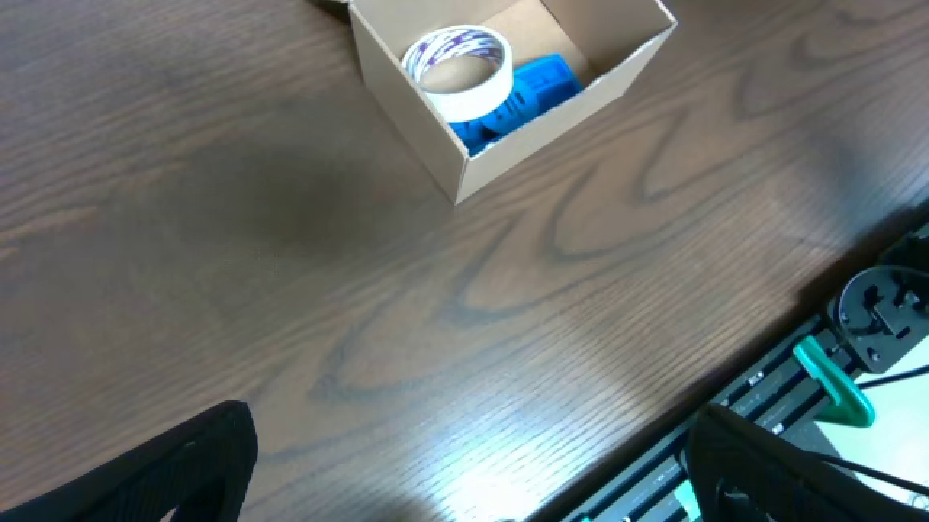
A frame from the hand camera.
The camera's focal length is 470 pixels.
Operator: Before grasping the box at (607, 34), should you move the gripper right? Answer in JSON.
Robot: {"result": true}
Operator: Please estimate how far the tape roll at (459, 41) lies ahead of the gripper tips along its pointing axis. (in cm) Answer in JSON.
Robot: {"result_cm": 37}
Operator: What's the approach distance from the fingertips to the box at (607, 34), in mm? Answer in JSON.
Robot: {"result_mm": 369}
